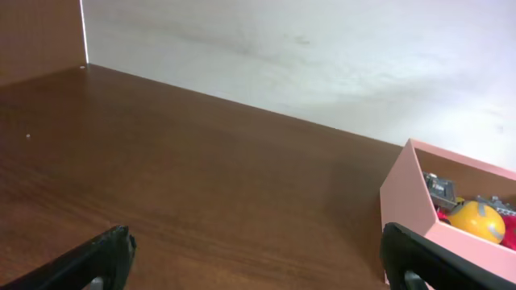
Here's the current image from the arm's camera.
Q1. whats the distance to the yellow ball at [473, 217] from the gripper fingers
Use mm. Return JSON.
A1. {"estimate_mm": 332}

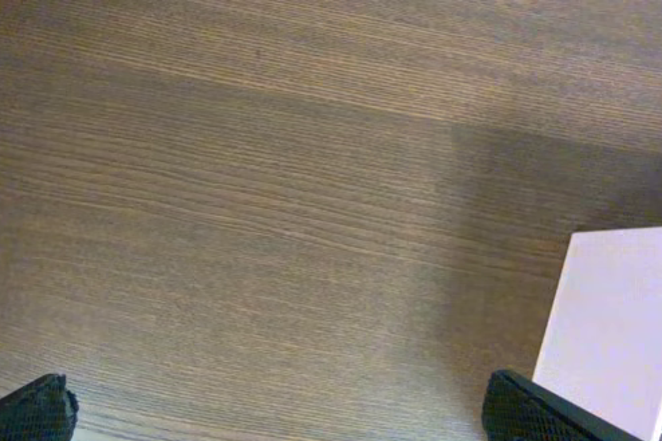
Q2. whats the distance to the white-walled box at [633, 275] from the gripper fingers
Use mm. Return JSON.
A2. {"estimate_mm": 239}

